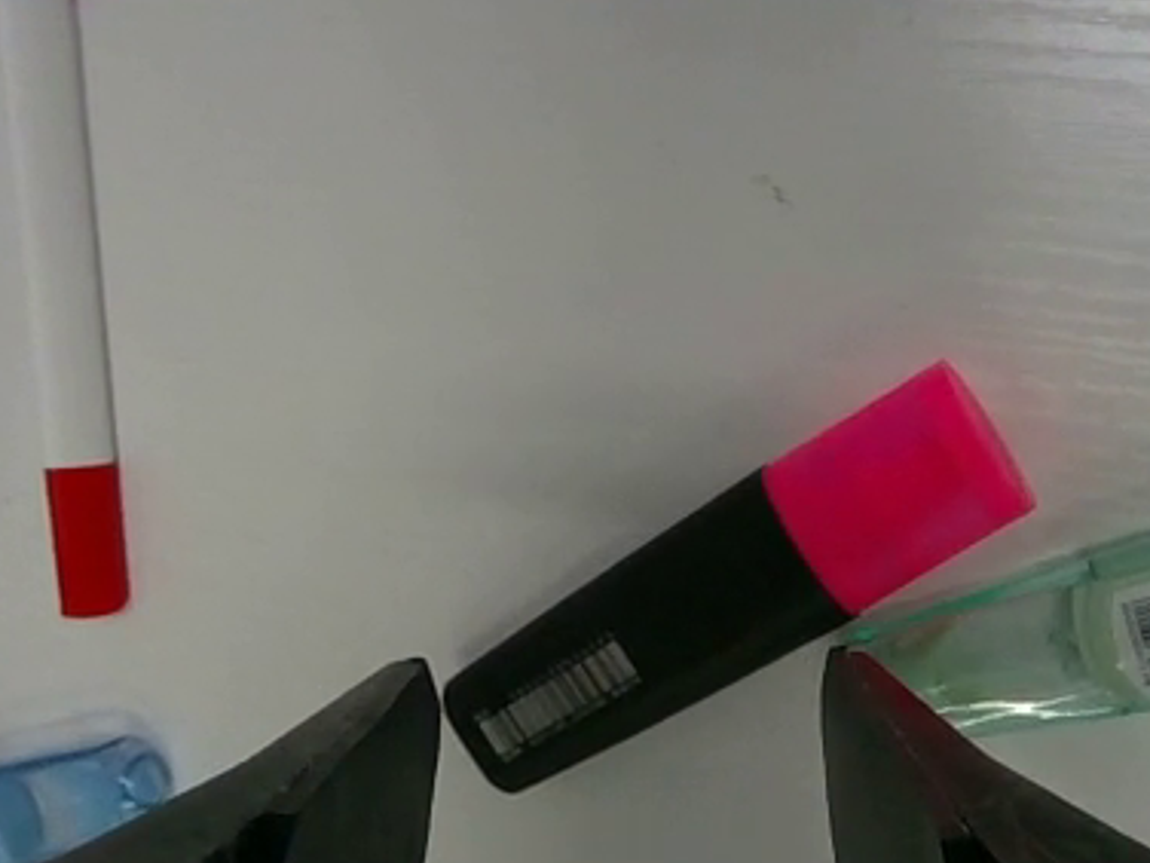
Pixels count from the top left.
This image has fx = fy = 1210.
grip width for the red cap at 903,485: 0.033 m
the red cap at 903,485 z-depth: 0.173 m
